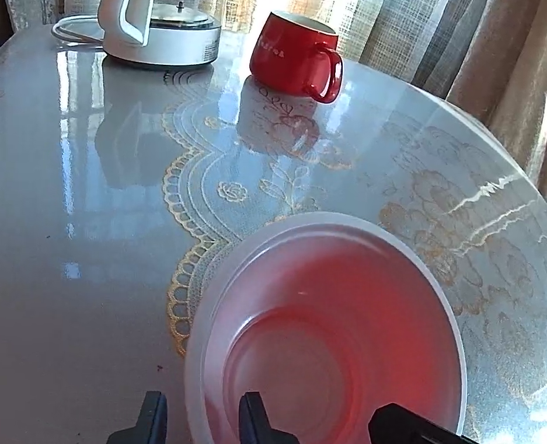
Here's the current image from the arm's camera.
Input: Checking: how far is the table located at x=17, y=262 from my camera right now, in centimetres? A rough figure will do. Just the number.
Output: 15
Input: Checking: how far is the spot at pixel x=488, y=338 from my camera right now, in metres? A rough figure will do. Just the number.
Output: 0.24
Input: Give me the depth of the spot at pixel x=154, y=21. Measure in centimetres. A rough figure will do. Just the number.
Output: 32
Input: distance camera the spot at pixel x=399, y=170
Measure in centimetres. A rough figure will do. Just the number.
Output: 36
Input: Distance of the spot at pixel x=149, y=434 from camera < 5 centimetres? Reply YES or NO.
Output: NO
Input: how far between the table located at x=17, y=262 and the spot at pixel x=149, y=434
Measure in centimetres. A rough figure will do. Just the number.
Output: 13
